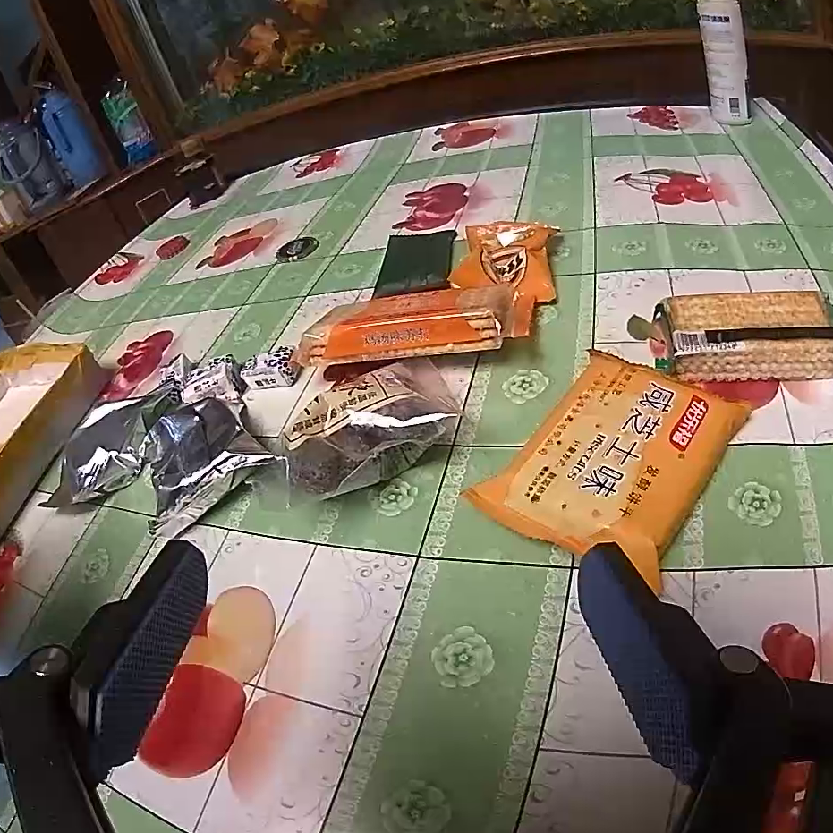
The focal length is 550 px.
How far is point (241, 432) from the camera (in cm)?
26.3
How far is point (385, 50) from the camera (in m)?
1.162
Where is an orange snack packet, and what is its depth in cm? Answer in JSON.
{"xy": [616, 467], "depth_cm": 18.9}
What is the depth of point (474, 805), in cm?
13.4
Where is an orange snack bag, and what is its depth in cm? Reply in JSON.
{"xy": [506, 252], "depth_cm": 32.9}
